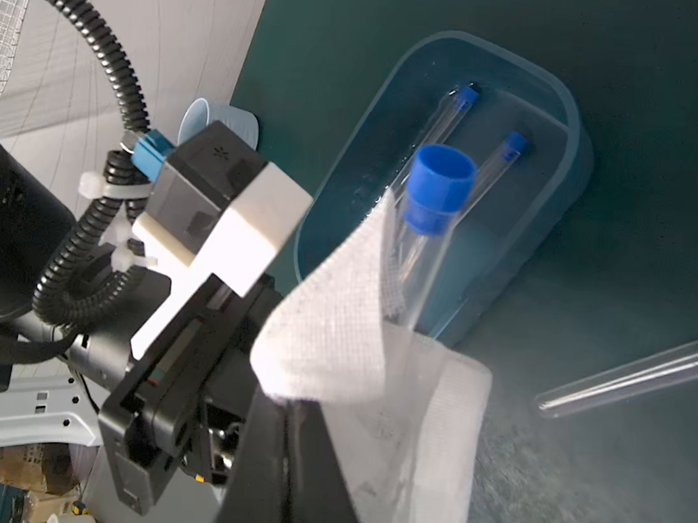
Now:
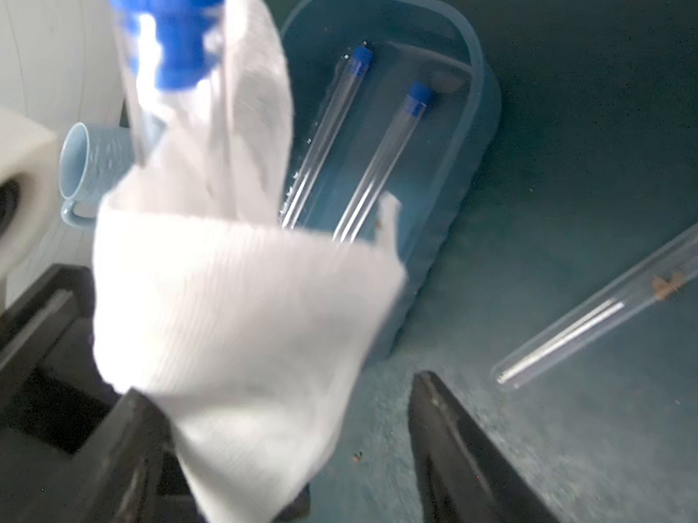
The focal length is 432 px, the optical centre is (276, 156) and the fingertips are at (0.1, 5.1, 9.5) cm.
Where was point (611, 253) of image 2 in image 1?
[669, 327]
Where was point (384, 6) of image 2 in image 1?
[495, 59]
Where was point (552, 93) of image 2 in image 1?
[644, 168]
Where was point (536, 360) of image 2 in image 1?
[579, 398]
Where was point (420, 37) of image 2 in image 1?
[524, 90]
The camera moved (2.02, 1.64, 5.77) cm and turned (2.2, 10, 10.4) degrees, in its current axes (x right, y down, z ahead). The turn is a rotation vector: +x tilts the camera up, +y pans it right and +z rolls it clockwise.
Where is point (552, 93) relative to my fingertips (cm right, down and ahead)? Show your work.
Same point in image 1: (644, 168)
Lens distortion: small, but non-square pixels can throw off triangulation
Estimated depth ~ 24.9 cm
Right of the camera ~ 15.9 cm
Down from the camera ~ -3.4 cm
Offset = (right, down, depth) - fingertips = (15.9, -3.4, 24.9) - (0.1, 5.1, 9.5) = (15.8, -8.5, 15.4) cm
Between the fingers? no
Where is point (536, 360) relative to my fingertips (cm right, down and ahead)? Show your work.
Same point in image 1: (579, 398)
Lens distortion: small, but non-square pixels can throw off triangulation
Estimated depth ~ 23.4 cm
Right of the camera ~ 14.1 cm
Down from the camera ~ 10.3 cm
Offset = (right, down, depth) - fingertips = (14.1, 10.3, 23.4) - (0.1, 5.1, 9.5) = (14.0, 5.2, 13.9) cm
Between the fingers? no
